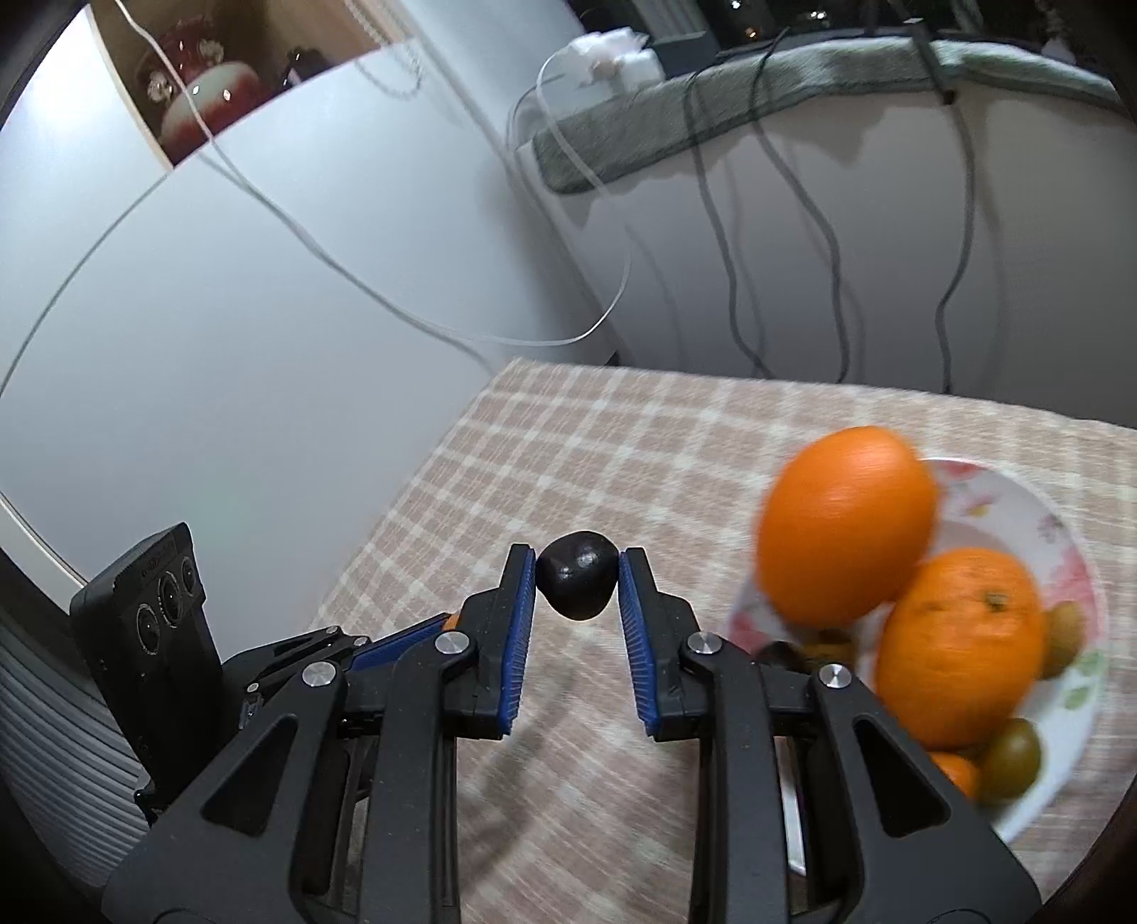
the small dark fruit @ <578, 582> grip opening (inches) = 1
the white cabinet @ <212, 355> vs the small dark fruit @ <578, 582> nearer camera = small dark fruit
